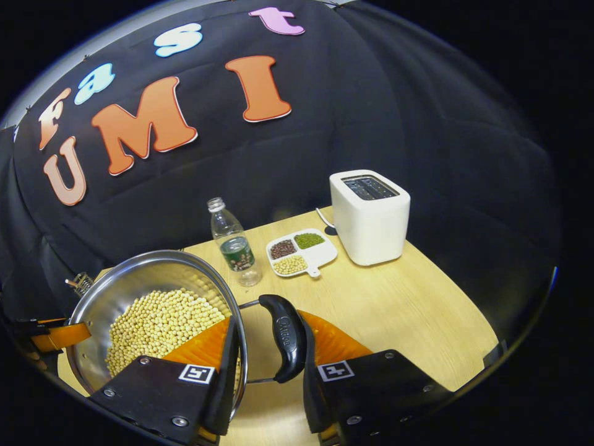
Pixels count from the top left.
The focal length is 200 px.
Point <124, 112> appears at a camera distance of 34.8 cm.
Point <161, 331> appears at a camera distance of 14.7 cm.
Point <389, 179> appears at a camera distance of 75.2 cm.
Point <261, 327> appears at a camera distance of 30.0 cm.
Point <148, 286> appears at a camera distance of 18.1 cm.
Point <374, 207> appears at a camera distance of 31.9 cm.
